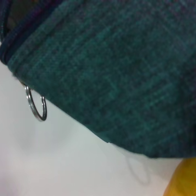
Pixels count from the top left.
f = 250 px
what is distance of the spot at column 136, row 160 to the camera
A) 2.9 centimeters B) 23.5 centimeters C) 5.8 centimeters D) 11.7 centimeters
B)
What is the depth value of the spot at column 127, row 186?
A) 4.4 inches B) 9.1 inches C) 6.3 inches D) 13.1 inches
B)
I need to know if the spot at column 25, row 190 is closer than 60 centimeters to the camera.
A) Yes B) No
A)
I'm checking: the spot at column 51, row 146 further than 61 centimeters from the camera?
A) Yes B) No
B)
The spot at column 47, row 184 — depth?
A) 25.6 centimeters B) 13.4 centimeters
A)
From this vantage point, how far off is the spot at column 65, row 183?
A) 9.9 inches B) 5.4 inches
A)
